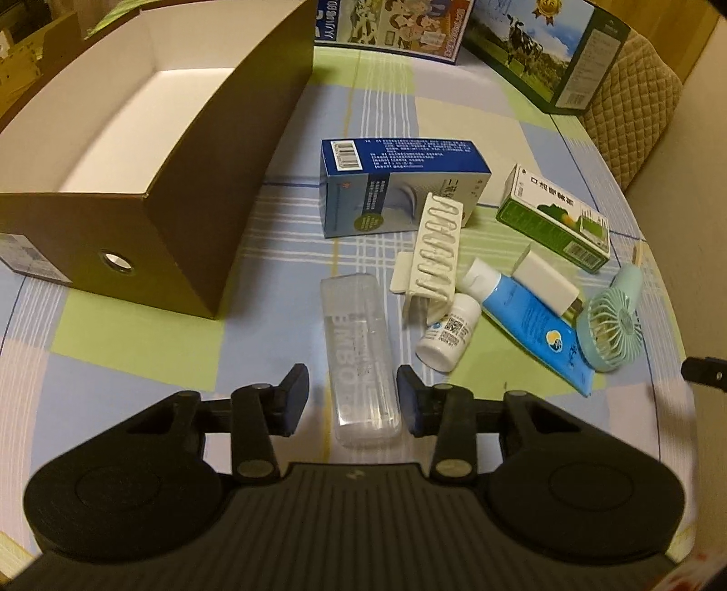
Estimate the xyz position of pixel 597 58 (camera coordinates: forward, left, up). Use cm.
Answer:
(31.5, -35.7, 34.1)

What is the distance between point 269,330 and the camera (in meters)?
0.215

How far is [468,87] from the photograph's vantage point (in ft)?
1.330

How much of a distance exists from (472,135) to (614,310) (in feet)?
0.805

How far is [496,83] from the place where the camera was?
432mm

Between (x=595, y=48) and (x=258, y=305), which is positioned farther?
(x=595, y=48)

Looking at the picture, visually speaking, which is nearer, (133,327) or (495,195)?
(133,327)

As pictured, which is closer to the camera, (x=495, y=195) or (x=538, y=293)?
(x=538, y=293)

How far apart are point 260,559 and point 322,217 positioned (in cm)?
23.0

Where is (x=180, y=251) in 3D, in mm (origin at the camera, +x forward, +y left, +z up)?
(150, 86, 19)

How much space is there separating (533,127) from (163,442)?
0.500 meters

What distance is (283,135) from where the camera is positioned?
30.6 cm

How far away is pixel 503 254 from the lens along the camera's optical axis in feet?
0.884

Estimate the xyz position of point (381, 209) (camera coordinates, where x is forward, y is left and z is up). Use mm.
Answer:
(236, -18, 57)

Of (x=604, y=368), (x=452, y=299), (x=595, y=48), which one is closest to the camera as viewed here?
(x=452, y=299)

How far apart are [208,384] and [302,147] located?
226 mm

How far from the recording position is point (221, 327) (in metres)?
0.211

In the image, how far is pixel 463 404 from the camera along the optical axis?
89 mm

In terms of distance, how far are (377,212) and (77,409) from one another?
0.261 meters

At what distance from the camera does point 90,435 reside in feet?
0.521

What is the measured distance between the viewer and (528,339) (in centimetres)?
21.8

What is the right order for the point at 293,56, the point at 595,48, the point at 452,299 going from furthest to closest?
the point at 595,48, the point at 293,56, the point at 452,299

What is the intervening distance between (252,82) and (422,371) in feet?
0.733
